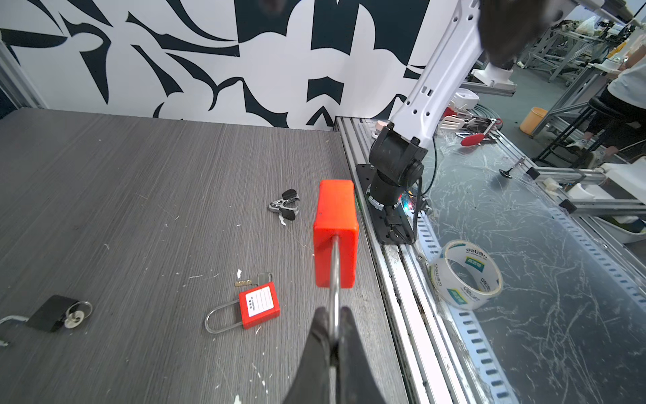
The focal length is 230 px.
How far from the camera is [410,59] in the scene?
60.4 centimetres

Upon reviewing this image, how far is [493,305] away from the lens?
0.356 metres

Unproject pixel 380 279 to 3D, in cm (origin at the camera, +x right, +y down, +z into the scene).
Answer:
(8.1, 13.3, 37.2)

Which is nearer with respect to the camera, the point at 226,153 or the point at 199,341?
the point at 199,341

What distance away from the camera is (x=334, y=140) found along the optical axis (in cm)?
59.7

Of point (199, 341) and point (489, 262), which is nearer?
point (199, 341)

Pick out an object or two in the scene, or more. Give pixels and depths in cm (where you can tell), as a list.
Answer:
- labelled red padlock (258, 307): 28.4 cm
- black padlock (52, 313)
- key (245, 283): 31.9 cm
- staple remover (284, 206): 40.8 cm

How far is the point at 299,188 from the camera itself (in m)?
0.462

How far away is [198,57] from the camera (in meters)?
0.527

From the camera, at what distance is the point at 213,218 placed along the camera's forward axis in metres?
0.381

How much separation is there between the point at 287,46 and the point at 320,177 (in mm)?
310

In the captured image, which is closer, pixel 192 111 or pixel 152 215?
pixel 152 215

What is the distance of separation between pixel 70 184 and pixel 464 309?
0.669m

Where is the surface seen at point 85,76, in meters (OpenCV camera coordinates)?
(-0.567, -0.249, 0.518)

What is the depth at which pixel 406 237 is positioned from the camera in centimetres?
41.1

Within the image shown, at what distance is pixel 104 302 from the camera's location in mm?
278

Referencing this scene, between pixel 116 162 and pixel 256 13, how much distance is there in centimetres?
40.0

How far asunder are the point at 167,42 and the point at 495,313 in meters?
0.798
